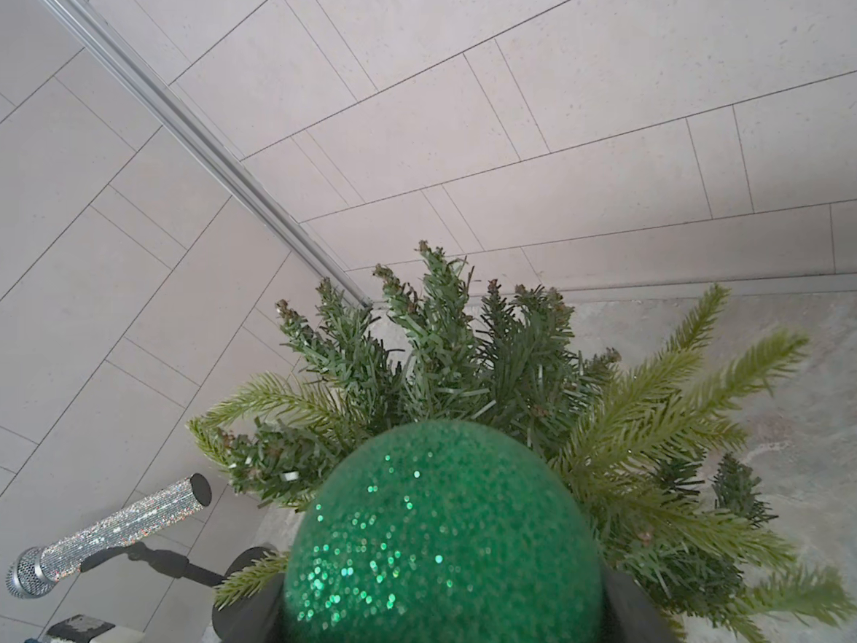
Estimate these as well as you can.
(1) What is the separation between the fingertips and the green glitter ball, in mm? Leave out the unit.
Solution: 29
